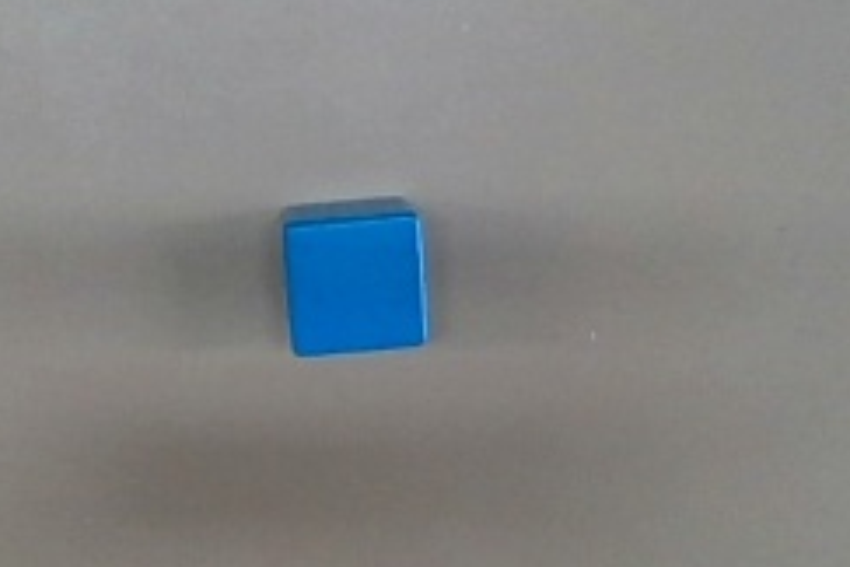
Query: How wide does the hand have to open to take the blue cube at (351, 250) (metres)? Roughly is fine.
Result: 0.05 metres.
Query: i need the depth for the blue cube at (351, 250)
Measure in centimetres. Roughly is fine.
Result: 49 centimetres.
